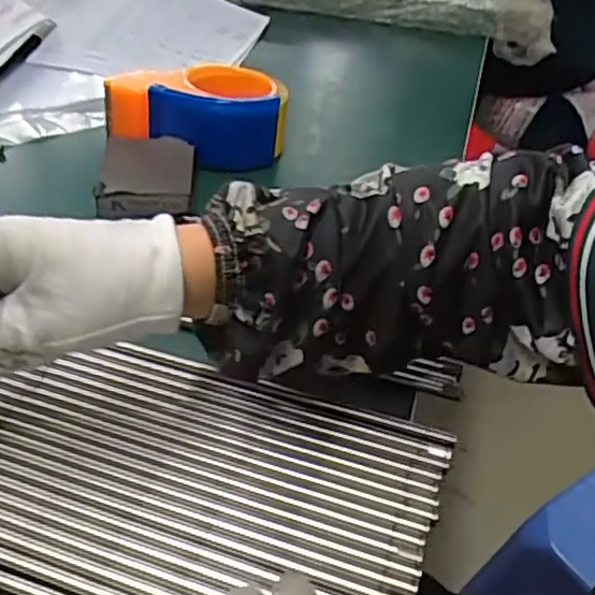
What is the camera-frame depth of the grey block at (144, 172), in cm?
52.9
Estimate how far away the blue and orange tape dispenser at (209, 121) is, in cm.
56.8
